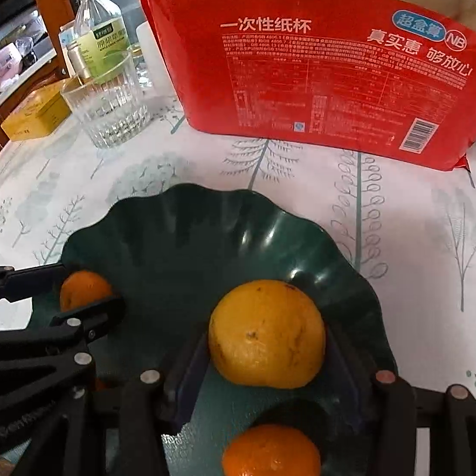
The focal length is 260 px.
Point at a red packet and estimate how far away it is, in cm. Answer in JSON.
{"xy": [330, 85], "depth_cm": 15.2}
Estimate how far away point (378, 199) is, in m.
0.193
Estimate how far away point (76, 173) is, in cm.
21.9
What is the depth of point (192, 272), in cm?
16.0
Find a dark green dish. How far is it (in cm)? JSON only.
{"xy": [222, 236], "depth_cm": 16.4}
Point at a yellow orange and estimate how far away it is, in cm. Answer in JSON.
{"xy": [267, 333], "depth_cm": 9.6}
